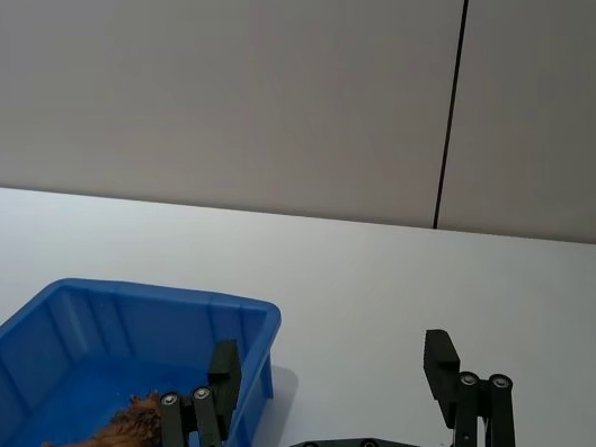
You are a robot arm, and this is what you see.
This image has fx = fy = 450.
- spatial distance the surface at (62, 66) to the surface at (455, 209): 0.501 m
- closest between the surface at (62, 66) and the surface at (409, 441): The surface at (409, 441)
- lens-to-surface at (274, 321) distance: 0.295 m
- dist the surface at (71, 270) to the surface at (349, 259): 0.295 m
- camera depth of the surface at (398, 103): 0.472 m
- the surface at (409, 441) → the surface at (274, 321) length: 0.123 m
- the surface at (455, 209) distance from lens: 0.515 m
